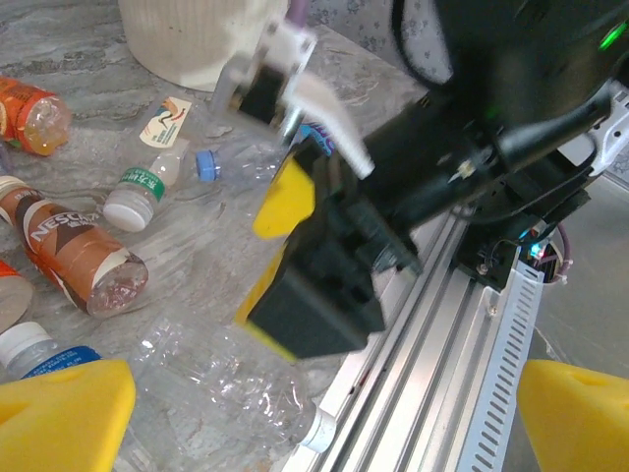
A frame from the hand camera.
Q: i need the depth for the aluminium rail at pixel (462, 374)
Answer in a sentence.
A: The camera is separated from the aluminium rail at pixel (462, 374) by 39.0 cm.
Q: distance from the aluminium rail at pixel (462, 374) to the surface at (494, 396)? Answer in a sentence.
A: The 3D distance between the aluminium rail at pixel (462, 374) and the surface at (494, 396) comes to 3.9 cm.
Q: How much farther from the camera is the surface at (312, 278) than the surface at (604, 423)? Answer in a sentence.
A: Relative to the camera, the surface at (312, 278) is deeper than the surface at (604, 423) by 9.7 cm.
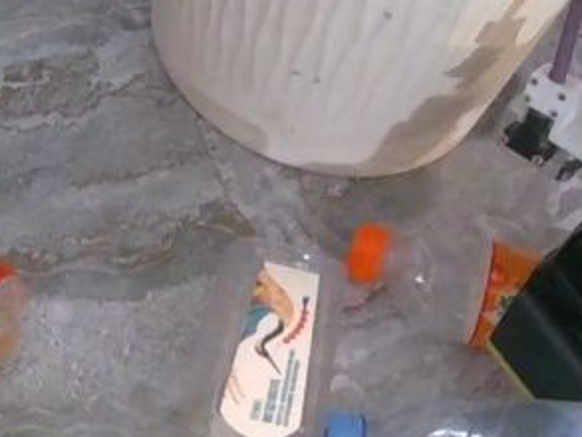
Q: i need the depth for the surface at (114, 370)
Answer in a sentence.
A: The camera is separated from the surface at (114, 370) by 37.2 cm.
Q: distance from the surface at (302, 187) to the surface at (567, 374)? Answer in a sentence.
A: The 3D distance between the surface at (302, 187) and the surface at (567, 374) comes to 18.6 cm.
Q: How much farther from the camera is the surface at (302, 187) than the surface at (489, 326)? Answer in a sentence.
A: Relative to the camera, the surface at (302, 187) is deeper than the surface at (489, 326) by 5.8 cm.
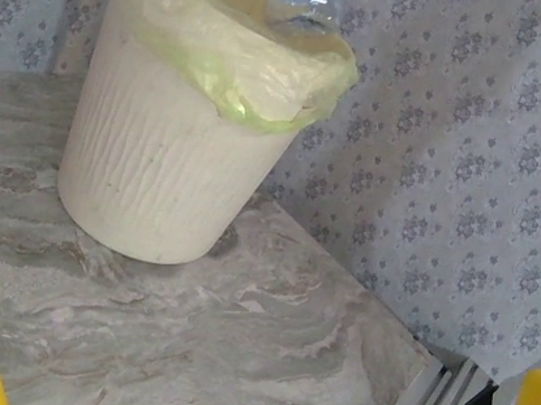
Q: i need the depth for the surface at (312, 365)
Answer in a sentence.
A: The camera is separated from the surface at (312, 365) by 60.7 cm.
Q: distance from the bin at pixel (168, 154) to the surface at (524, 358)? Answer in a sentence.
A: The 3D distance between the bin at pixel (168, 154) and the surface at (524, 358) comes to 61.1 cm.
Q: How much farther from the camera is the surface at (201, 301) than the bin at pixel (168, 154)? Answer in a sentence.
A: Relative to the camera, the surface at (201, 301) is deeper than the bin at pixel (168, 154) by 9.4 cm.
